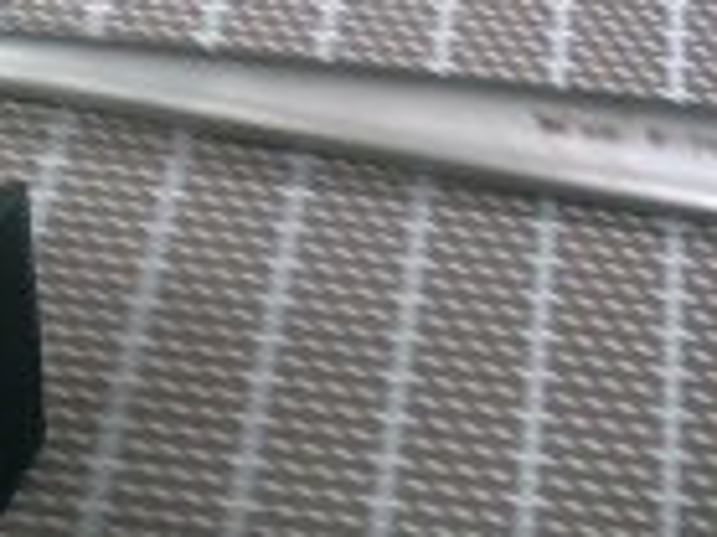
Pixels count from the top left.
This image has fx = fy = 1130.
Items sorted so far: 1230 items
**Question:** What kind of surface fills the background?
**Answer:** A brownish-grey woven surface with pale stripes

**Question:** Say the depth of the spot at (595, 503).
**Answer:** 10.0 cm.

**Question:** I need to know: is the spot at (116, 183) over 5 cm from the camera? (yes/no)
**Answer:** Yes.

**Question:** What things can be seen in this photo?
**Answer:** A long silvery metal piece on a striped woven surface, and part of a dark object at the left edge.

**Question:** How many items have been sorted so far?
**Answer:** 1230 items

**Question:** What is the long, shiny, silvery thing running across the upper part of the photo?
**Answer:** A metal handle or bar, possibly from a piece of cutlery

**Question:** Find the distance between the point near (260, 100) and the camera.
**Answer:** 11.2 cm.

